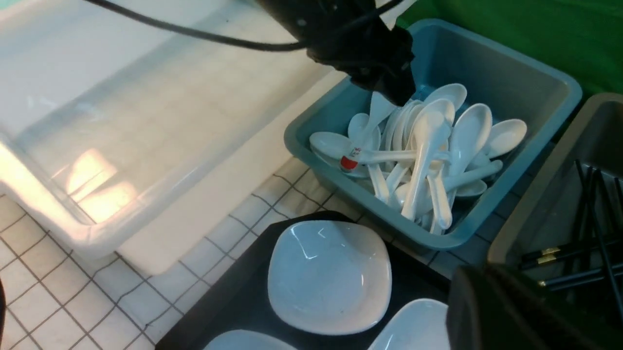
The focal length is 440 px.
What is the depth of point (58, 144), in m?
0.615
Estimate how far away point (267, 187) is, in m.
0.557
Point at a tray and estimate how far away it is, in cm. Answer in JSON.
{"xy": [232, 307], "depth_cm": 45.3}
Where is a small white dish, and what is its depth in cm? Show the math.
Position in the image: (329, 270)
Endpoints: (269, 272), (391, 283)
Span in the image = √((391 − 269)² + (283 − 272)²) = 122 px
Physical span ≈ 12.6 cm
Distance from the camera = focal length × physical span ÷ span in the image = 440 × 12.6 ÷ 122 = 45.4 cm
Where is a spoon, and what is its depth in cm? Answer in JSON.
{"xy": [357, 123], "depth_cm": 55.7}
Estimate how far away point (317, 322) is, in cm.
44.1
